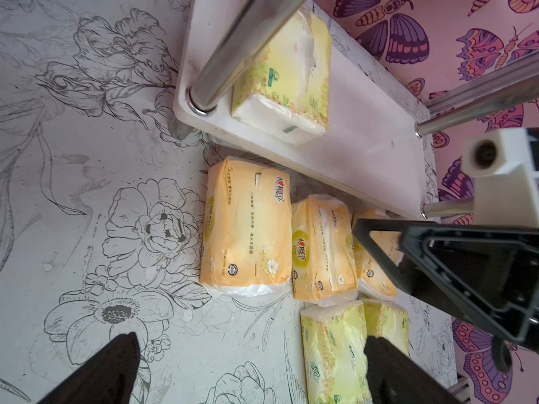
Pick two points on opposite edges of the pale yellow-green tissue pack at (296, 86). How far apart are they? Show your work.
True size ~ 12.0 cm
Opposite edges: (262, 130), (331, 44)
Apparent size = sqrt((331 - 262)**2 + (130 - 44)**2) = 110 px
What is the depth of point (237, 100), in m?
0.226
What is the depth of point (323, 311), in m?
0.324
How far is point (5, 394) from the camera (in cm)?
17.3
